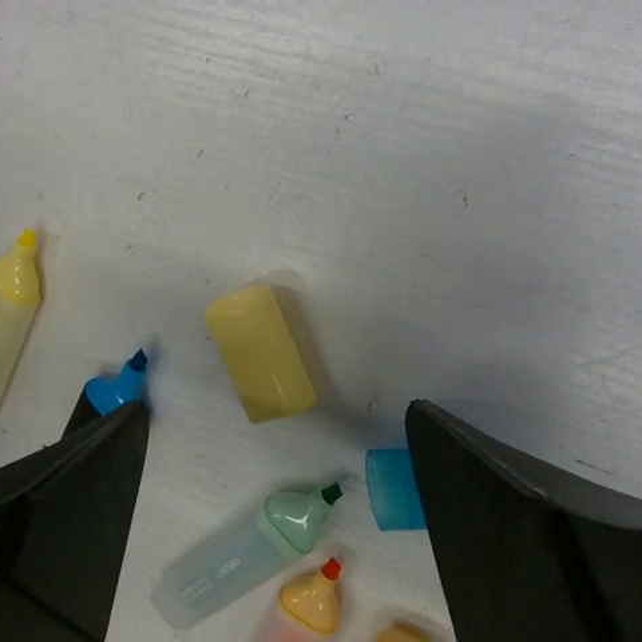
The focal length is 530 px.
Operator: How far does the hand need to go straight ahead to be even with the pastel yellow pen @ (7, 300)? Use inches. Just the number.
Robot: 2.0
Operator: Tell me the sideways distance I'd have to cover to line up with the blue cap @ (393, 494). Use inches.
Robot: 1.4 to the right
Operator: Tell me the distance between the camera and the blue cap @ (393, 494). Use inches. Just the number.
Robot: 6.1
Operator: how far sideways is the pastel yellow pen @ (7, 300) from the tool tip
Use inches.
Robot: 3.9 to the left
